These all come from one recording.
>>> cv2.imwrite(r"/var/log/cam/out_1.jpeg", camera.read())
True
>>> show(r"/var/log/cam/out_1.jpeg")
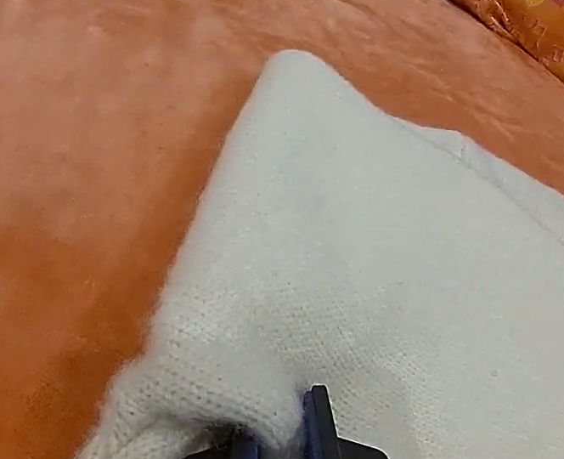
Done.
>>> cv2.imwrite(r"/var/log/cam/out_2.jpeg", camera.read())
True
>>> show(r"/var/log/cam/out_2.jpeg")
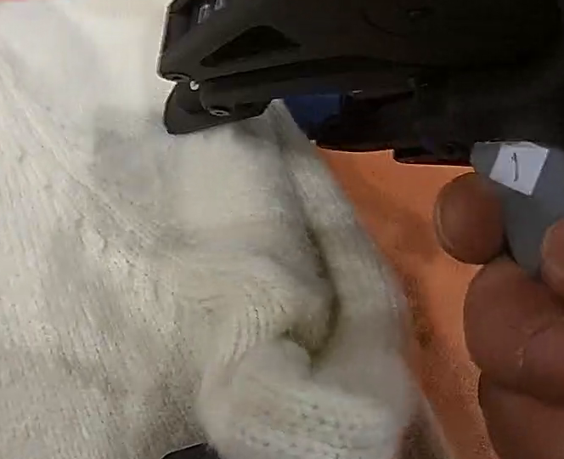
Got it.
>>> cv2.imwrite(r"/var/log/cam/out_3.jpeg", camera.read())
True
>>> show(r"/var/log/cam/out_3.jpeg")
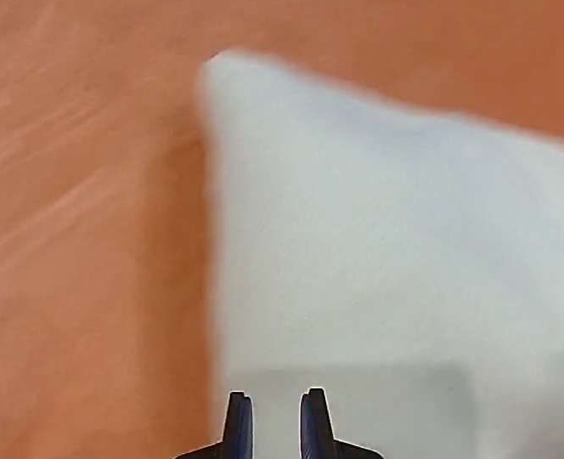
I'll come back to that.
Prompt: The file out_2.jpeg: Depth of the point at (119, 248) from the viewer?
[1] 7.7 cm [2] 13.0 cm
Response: [2]

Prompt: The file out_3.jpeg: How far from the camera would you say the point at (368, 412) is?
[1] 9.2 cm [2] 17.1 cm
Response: [2]

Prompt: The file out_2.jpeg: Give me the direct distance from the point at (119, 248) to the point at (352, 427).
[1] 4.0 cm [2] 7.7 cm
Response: [2]

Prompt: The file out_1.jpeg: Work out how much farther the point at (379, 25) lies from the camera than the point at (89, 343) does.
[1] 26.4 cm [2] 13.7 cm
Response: [1]

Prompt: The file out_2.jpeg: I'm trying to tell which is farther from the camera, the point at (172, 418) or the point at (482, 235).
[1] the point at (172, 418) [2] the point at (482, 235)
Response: [1]

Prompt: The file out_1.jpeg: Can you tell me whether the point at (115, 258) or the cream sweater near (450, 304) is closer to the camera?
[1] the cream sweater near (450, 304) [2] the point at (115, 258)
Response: [2]

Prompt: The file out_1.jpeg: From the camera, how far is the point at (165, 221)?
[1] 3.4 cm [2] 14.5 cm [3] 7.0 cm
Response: [2]

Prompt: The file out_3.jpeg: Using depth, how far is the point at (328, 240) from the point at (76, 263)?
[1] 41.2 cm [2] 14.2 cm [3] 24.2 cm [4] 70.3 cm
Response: [2]

